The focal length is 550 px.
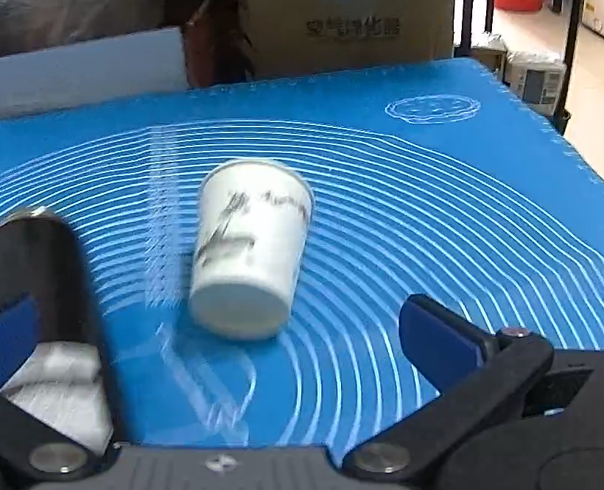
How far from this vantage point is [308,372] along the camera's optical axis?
28.0cm

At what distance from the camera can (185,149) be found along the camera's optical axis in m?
0.445

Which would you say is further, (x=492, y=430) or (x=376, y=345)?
(x=376, y=345)

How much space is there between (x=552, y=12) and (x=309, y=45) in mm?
2030

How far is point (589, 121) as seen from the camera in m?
1.401

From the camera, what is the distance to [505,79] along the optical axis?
70.7 cm

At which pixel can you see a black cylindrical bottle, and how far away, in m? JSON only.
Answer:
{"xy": [48, 283], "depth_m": 0.243}

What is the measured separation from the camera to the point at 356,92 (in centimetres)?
51.5

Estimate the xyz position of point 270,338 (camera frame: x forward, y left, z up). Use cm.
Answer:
(29.7, 1.6, -5.1)

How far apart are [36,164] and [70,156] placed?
0.032 metres

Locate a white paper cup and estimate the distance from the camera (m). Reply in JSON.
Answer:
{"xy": [248, 250], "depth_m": 0.273}

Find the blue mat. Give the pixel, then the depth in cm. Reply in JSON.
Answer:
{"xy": [479, 217], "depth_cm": 36.9}

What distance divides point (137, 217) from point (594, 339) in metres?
0.311

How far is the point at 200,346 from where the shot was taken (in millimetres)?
293

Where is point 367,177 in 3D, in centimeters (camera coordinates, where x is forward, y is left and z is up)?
(40.7, -4.9, 4.9)

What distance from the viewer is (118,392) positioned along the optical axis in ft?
0.742

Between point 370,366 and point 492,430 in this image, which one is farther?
point 370,366

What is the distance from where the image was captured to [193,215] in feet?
1.244

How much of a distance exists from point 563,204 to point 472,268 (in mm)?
104

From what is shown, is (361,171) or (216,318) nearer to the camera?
(216,318)
